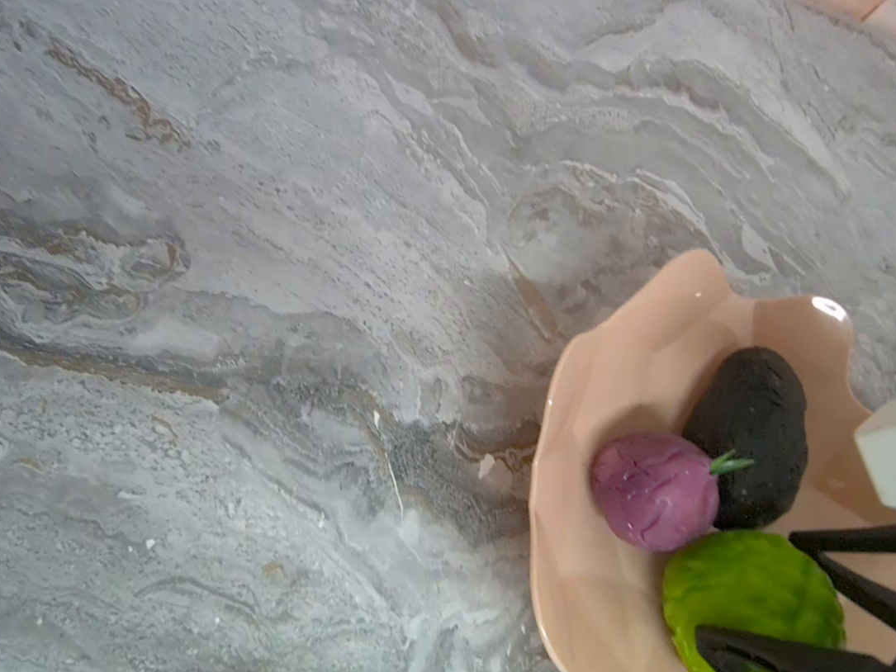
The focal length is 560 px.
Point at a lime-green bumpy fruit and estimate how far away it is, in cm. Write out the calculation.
Location: (739, 579)
Edge pixels: (673, 638), (820, 568)
Apparent size = √((820 − 673)² + (638 − 568)²) = 163 px
Actual size ≈ 7.2 cm
Depth = focal length × actual size ÷ apparent size = 560 × 7.2 ÷ 163 = 24.7 cm
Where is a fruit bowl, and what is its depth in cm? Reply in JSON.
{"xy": [634, 370], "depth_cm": 29.8}
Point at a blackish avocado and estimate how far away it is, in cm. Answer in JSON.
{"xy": [750, 411], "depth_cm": 28.8}
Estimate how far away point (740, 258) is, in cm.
37.7
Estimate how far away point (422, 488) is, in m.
0.276
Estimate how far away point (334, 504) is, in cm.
26.1
